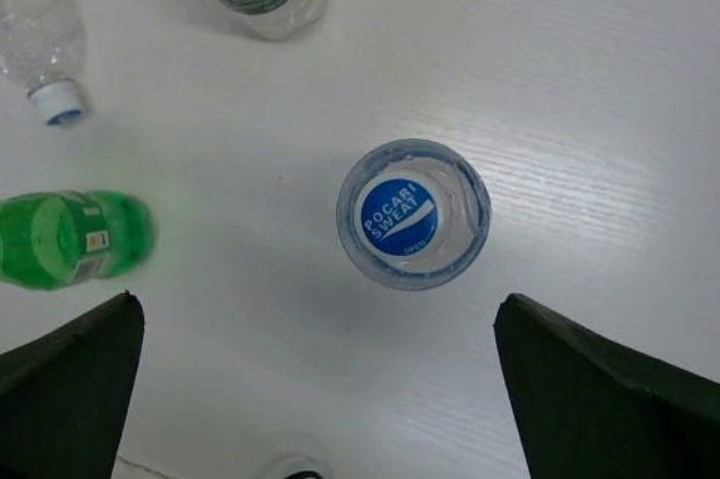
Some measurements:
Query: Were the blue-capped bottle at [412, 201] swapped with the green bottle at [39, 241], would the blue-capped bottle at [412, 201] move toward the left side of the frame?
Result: yes
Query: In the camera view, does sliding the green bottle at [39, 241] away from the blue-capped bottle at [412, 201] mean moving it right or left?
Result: left
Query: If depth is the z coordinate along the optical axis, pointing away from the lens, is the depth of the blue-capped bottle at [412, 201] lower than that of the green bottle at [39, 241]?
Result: yes
